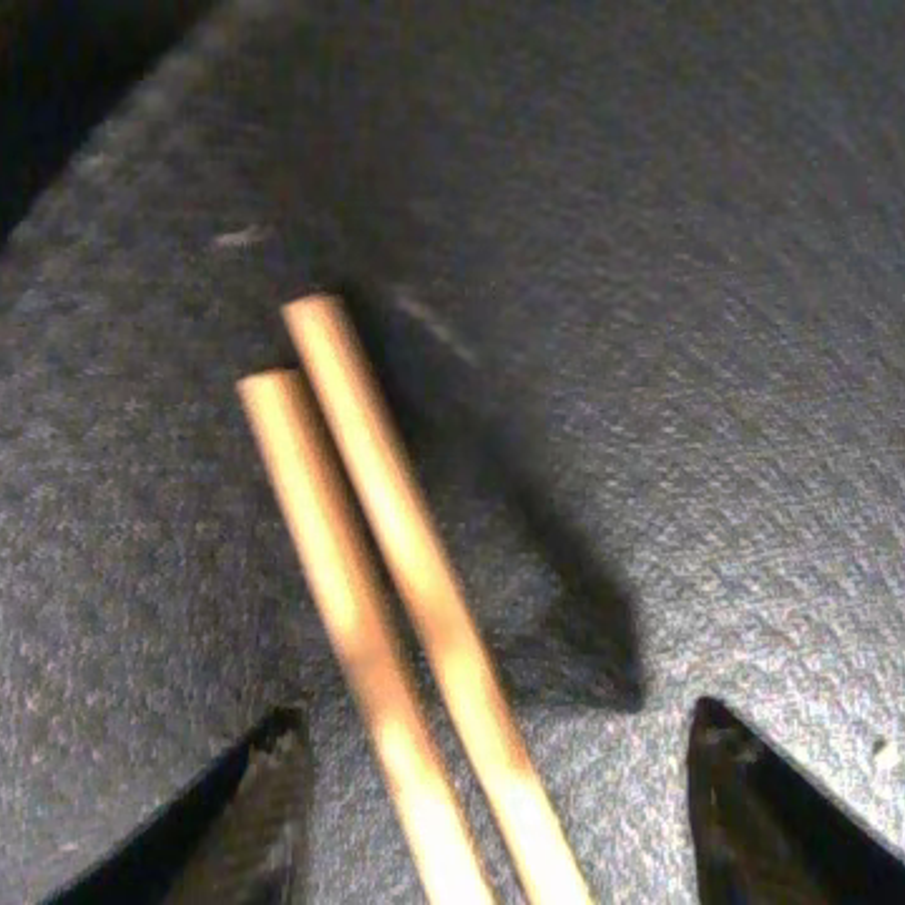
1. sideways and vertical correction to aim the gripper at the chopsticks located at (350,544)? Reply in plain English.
0.6 inches to the left and 0.9 inches up in the gripper's frame.
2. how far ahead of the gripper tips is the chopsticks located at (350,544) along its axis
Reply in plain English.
Around 0.2 inches forward.
